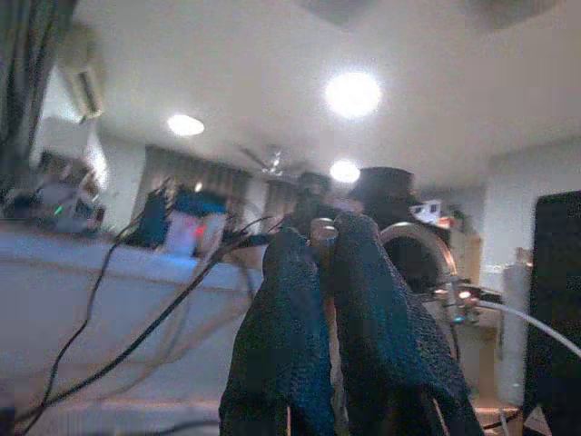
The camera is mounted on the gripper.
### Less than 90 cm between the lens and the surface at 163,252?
Yes.

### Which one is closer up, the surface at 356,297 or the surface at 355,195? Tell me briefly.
The surface at 356,297.

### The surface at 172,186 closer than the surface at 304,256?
No.

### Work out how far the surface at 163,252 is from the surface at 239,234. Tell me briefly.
Just about 12.1 cm.

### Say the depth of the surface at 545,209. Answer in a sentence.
It's roughly 64.1 cm from the lens.

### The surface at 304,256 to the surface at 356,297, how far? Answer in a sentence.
The distance is about 1.9 cm.

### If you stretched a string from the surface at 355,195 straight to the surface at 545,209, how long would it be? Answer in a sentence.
The distance is about 35.2 cm.

